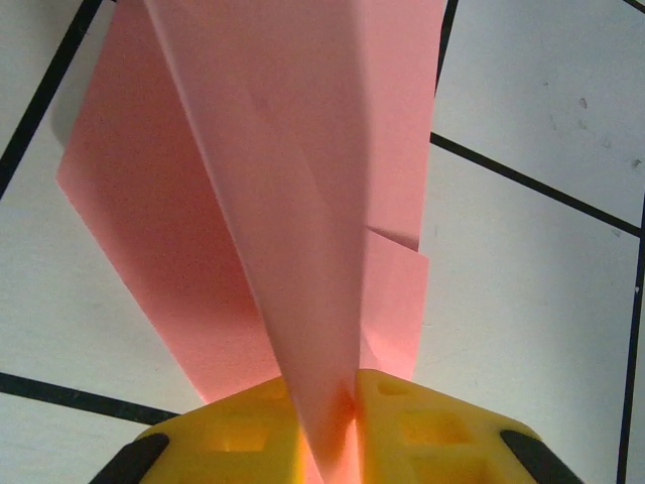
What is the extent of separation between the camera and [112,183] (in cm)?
9.7

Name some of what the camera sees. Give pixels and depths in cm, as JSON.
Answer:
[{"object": "paper", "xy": [282, 151], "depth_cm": 10.8}]

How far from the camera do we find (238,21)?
11.0 centimetres

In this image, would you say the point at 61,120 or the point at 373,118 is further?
the point at 373,118

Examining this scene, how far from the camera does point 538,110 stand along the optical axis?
144 mm

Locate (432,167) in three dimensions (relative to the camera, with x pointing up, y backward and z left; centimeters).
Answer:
(2.5, -12.8, -3.6)

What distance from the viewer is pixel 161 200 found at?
9.9 centimetres

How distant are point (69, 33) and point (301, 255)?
83mm

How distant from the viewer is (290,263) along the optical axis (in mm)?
103

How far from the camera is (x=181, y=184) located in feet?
0.329

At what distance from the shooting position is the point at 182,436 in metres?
0.064

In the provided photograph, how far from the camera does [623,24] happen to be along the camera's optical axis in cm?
16.5

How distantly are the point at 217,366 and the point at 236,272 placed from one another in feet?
0.077

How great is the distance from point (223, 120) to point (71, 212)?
0.044 metres

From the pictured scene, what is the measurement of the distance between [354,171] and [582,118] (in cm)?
10.0

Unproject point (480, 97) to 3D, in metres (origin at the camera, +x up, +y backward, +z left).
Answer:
(0.052, -0.137, -0.055)

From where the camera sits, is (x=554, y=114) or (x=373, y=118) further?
(x=554, y=114)

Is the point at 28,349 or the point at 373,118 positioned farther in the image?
the point at 373,118
